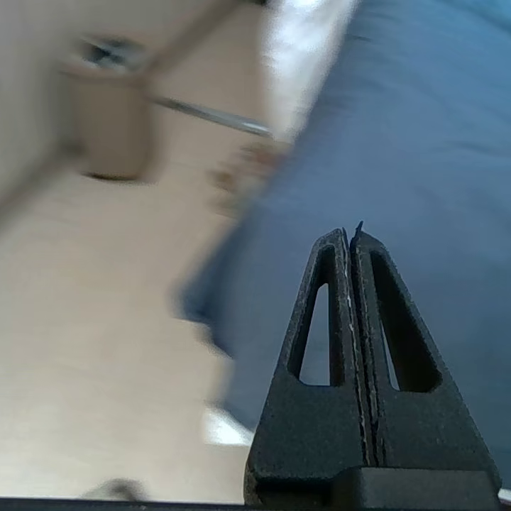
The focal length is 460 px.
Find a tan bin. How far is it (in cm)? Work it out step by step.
Location: (109, 62)
Endpoints: (107, 35), (107, 178)
Size in the image = 178 - 35 = 143 px
Actual size: about 28.8 cm
Distance from the camera = focal length * actual size / size in the image = 460 * 28.8 / 143 = 92.6 cm
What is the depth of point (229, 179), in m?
1.027
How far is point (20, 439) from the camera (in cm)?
64.7
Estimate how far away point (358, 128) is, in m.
0.342
